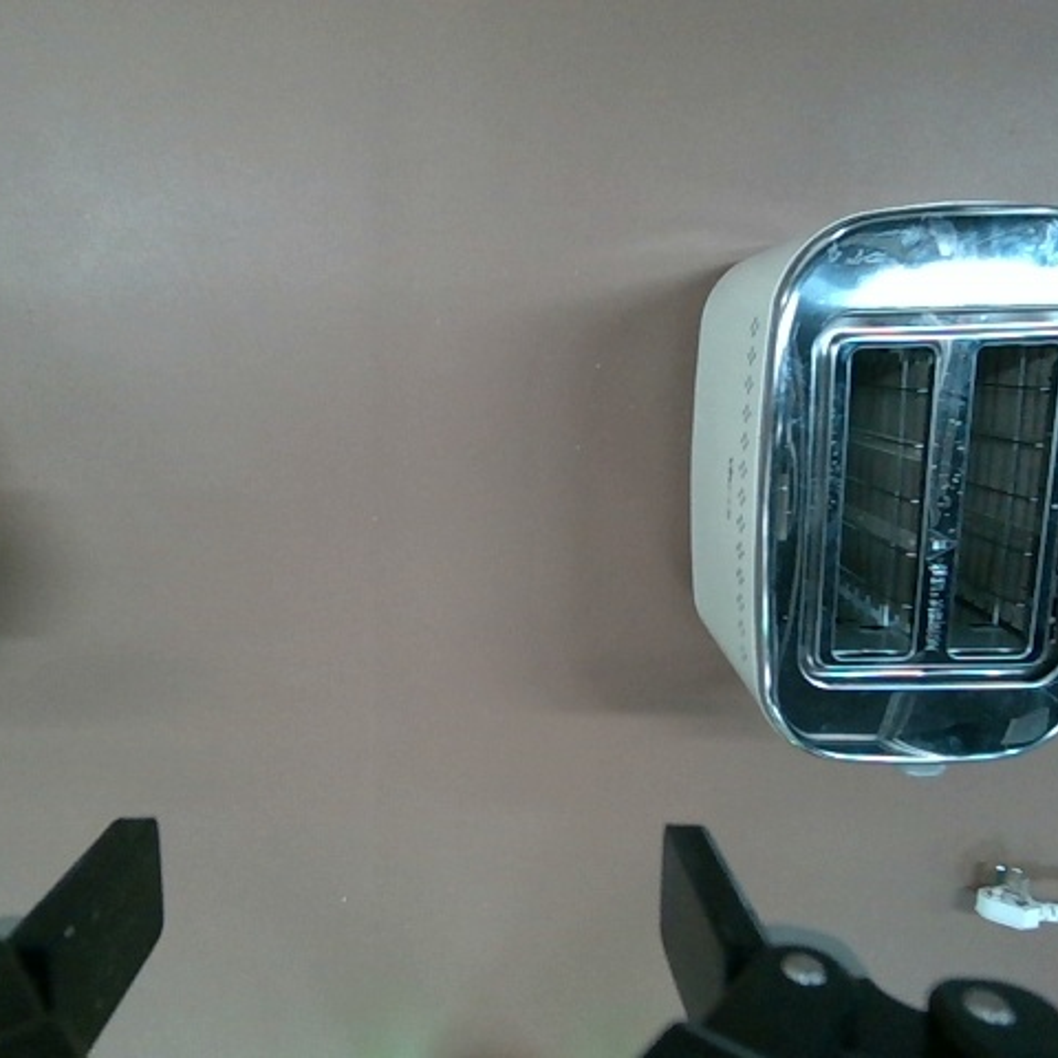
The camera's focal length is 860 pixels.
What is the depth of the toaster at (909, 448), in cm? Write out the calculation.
True size ≈ 24.6 cm
Opposite edges: (886, 761), (927, 207)
Size in pixels = sqrt((927 - 886)^2 + (761 - 207)^2) = 556 px
Distance = focal length * true size / size in pixels = 860 * 24.6 / 556 = 38.1 cm
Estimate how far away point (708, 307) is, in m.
0.510
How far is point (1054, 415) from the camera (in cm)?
37.0
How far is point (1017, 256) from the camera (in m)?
0.351
